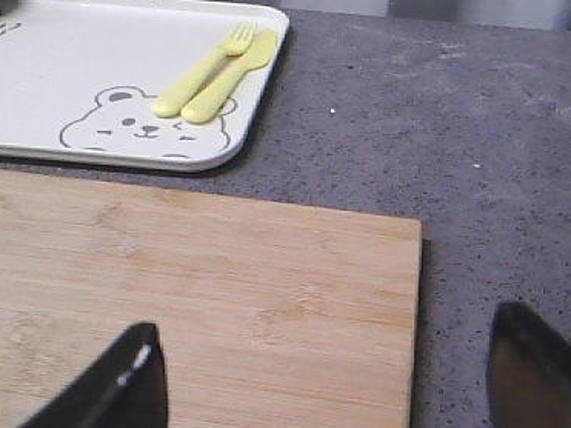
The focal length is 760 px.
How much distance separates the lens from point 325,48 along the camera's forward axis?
64.1 cm

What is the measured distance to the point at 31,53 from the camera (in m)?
0.616

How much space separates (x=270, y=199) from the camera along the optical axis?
465 mm

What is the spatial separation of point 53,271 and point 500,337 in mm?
318

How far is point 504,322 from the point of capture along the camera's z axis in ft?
0.350

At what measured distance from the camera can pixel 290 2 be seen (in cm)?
75.3

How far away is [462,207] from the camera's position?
46.0 cm

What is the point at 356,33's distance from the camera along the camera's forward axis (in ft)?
2.192

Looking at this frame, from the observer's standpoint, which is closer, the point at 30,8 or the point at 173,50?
the point at 173,50

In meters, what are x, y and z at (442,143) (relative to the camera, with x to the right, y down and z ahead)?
(0.109, -0.048, 0.520)

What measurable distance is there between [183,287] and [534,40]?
432 millimetres

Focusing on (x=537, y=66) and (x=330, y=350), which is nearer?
(x=330, y=350)

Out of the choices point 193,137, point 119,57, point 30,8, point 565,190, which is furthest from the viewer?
point 30,8

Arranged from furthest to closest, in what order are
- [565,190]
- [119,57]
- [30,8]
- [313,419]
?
[30,8]
[119,57]
[565,190]
[313,419]

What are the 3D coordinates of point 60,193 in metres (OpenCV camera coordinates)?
(-0.128, -0.012, 0.441)

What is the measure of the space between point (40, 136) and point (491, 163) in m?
0.303

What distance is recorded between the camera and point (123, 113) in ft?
1.776

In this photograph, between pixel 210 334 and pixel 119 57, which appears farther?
pixel 119 57

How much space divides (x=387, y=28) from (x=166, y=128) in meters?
0.256

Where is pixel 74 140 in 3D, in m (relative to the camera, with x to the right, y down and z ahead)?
(-0.141, -0.049, 0.512)

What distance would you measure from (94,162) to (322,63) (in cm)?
21.9

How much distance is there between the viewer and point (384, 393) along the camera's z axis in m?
0.325

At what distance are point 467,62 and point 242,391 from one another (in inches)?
15.61
